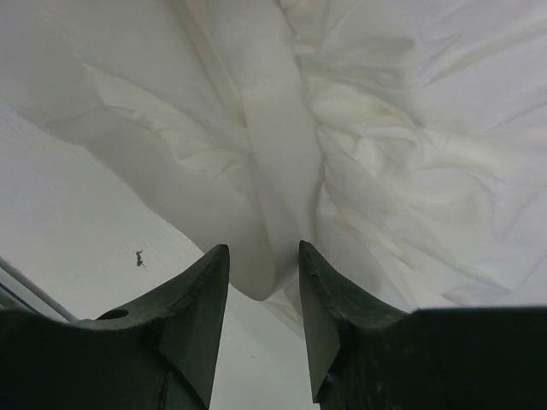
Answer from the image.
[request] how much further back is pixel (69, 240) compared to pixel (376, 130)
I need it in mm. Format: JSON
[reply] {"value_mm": 60}
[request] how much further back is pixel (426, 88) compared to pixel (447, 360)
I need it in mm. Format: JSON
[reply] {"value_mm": 108}
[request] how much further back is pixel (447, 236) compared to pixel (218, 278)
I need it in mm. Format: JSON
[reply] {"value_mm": 51}
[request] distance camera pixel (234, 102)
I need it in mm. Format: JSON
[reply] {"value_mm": 161}
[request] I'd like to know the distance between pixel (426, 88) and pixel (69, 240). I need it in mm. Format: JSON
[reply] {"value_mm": 217}
